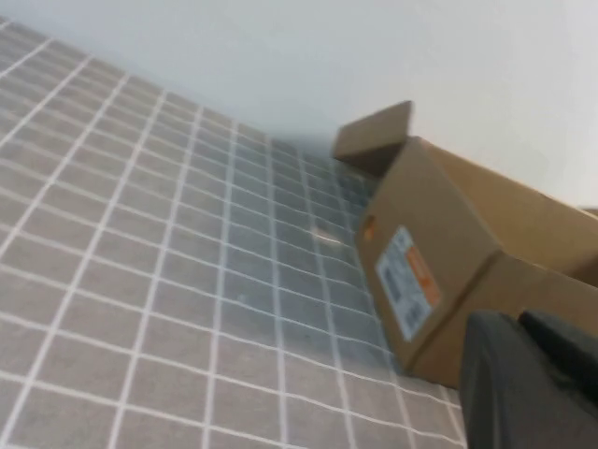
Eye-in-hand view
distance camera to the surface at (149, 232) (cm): 45
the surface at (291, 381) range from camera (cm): 38
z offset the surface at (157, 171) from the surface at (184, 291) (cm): 13
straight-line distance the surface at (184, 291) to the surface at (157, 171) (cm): 17
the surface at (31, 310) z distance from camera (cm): 34
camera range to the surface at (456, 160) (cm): 58
